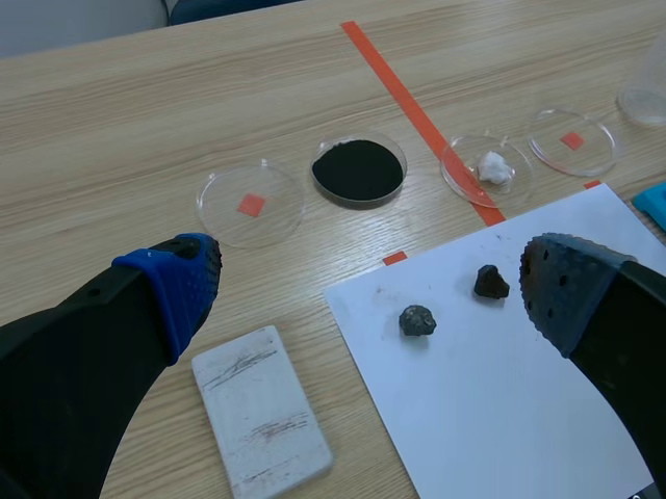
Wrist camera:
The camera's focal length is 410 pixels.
The point at (188, 169) has a depth from the camera of 15 in.
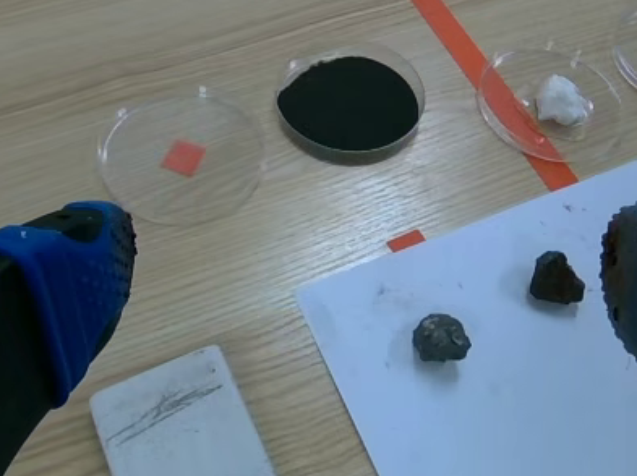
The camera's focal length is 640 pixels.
The point at (171, 274) has a depth from the camera of 13 in.
